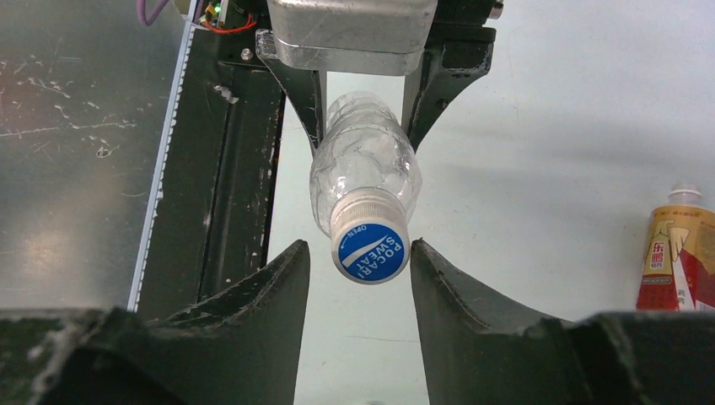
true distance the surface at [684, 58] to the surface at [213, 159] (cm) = 71
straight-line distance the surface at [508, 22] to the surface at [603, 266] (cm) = 36
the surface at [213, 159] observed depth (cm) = 42
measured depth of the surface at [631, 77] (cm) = 53
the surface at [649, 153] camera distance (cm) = 51
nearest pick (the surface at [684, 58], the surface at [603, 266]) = surface at [603, 266]
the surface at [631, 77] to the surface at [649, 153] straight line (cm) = 12
